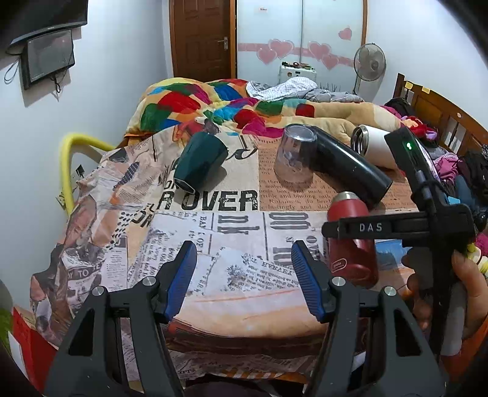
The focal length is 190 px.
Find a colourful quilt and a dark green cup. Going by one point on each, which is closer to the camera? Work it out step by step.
Colourful quilt: pixel (175, 102), depth ≈ 64.4 cm
Dark green cup: pixel (200, 159), depth ≈ 28.3 cm
Depths: 28.3 < 64.4
Closer: dark green cup
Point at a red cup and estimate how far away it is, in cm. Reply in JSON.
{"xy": [351, 258], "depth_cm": 16.5}
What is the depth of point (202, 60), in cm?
212.9
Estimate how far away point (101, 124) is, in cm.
109.1
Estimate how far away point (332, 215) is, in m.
0.220
